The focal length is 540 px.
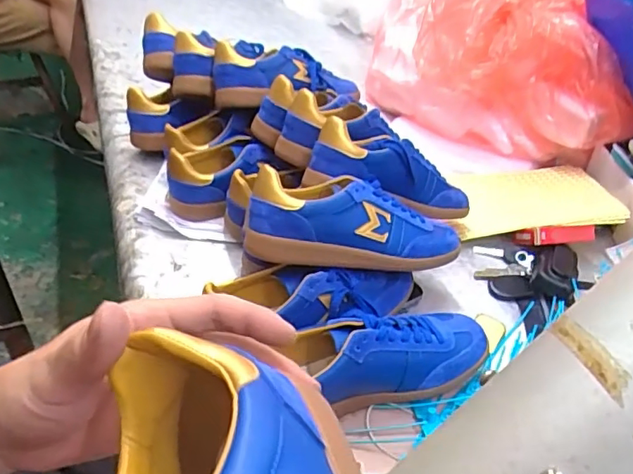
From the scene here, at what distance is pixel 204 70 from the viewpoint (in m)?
0.784

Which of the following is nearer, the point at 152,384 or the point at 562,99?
the point at 152,384

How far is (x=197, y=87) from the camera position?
77.3 cm

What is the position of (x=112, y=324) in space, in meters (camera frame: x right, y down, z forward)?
(-0.076, 0.033, 0.206)

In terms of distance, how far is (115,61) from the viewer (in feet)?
3.667

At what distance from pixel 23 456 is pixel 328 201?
1.078ft

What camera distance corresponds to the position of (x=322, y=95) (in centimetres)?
75.2

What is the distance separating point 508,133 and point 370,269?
18.89 inches

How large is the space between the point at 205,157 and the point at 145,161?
0.128m

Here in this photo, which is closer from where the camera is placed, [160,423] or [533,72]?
[160,423]

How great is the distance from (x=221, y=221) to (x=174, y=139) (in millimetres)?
141

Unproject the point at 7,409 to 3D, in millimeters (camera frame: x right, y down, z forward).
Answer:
(-136, 76, 248)

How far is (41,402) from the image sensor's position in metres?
0.237

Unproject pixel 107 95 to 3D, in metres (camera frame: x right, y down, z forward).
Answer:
(-0.377, -0.256, 0.990)

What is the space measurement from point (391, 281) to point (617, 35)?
492 mm

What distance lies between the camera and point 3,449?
27.3cm

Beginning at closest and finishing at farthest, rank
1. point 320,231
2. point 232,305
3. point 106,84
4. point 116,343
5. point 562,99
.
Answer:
point 116,343, point 232,305, point 320,231, point 562,99, point 106,84

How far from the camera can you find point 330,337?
1.632 ft

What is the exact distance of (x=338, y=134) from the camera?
602 mm

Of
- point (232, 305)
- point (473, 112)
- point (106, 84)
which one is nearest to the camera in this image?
point (232, 305)

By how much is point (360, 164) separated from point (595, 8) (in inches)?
21.37

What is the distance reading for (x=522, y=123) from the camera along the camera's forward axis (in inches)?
34.29

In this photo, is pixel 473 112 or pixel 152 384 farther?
pixel 473 112
